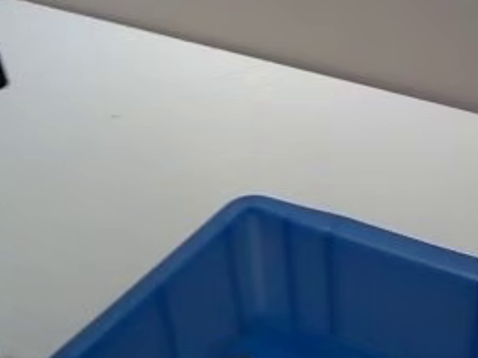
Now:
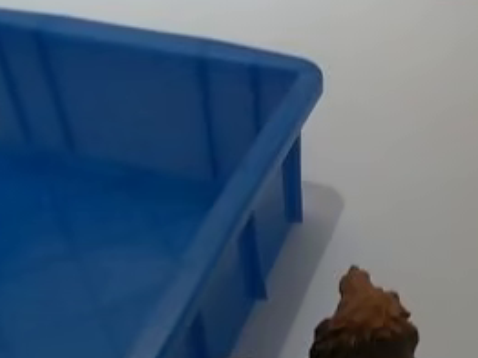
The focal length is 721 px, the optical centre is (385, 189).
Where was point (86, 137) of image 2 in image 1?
[349, 328]
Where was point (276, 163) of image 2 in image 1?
out of view
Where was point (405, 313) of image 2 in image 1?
out of view
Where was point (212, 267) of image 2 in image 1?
out of view
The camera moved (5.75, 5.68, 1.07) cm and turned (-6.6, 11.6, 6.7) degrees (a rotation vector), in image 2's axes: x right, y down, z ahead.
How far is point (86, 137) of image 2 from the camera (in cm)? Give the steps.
Same point in image 1: (349, 328)
Lens distortion: small
With the camera's turn undone = (349, 328) rotated by (6.6, -11.6, -6.7) degrees = (213, 258)
Parallax in x = 213 - 86 = 127 px
Pixels from centre = 213 - 385 = -172 px
Depth = (focal length * move right - pixels from centre * move ahead) / parallax = (721 * 5.75 - (-172) * 1.07) / 127 = (4145.75 - (-184.04)) / 127 = 4329.79 / 127 = 34.1 cm
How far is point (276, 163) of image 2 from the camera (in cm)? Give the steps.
Same point in image 1: out of view, so can't triangulate
Depth by eye ~ 25.2 cm
